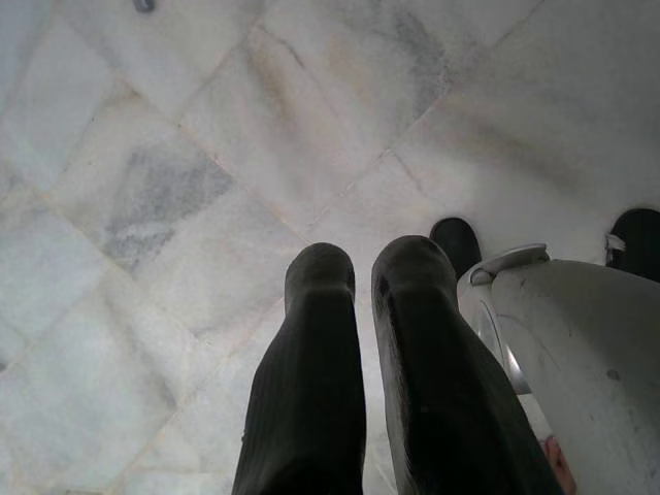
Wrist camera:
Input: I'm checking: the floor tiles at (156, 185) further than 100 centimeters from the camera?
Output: no
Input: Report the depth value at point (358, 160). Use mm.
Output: 609
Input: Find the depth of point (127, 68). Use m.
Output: 0.649
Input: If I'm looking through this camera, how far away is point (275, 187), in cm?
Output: 63.1
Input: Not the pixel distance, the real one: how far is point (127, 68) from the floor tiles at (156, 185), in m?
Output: 0.185
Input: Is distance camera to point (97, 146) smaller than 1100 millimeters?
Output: yes
